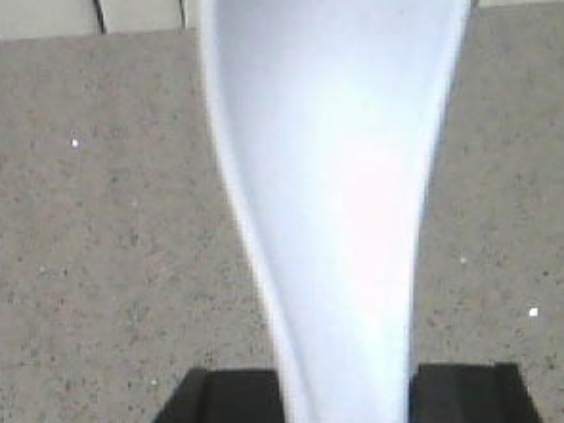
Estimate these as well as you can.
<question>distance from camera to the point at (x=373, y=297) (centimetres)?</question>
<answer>Relative to the camera, the point at (x=373, y=297) sits at a depth of 10.4 centimetres.</answer>
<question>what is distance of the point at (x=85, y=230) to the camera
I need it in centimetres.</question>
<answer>Measured from the camera, the point at (x=85, y=230) is 58.9 centimetres away.</answer>
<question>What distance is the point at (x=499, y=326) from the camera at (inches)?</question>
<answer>The range from the camera to the point at (x=499, y=326) is 20.8 inches.</answer>
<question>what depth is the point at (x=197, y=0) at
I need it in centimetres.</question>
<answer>Along the camera's viewing axis, the point at (x=197, y=0) is 71.6 centimetres out.</answer>
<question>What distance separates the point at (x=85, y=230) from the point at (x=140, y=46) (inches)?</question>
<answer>A straight line from the point at (x=85, y=230) to the point at (x=140, y=46) would be 7.4 inches long.</answer>
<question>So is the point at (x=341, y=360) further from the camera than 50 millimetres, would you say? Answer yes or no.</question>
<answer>yes</answer>
